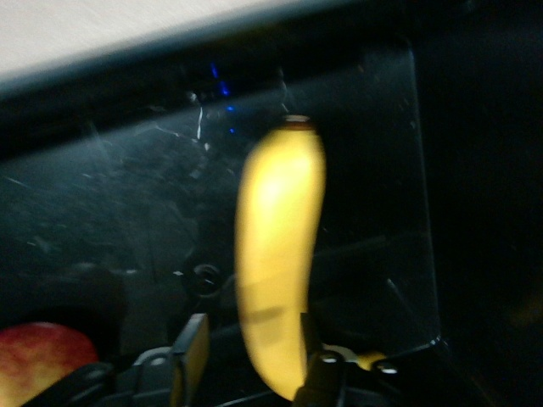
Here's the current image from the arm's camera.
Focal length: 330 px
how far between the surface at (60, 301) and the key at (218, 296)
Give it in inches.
Key not visible.
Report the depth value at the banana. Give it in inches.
6.6 inches.
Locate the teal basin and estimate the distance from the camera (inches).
Not in frame.
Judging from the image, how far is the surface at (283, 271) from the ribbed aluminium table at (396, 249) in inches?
Can't see any ribbed aluminium table.
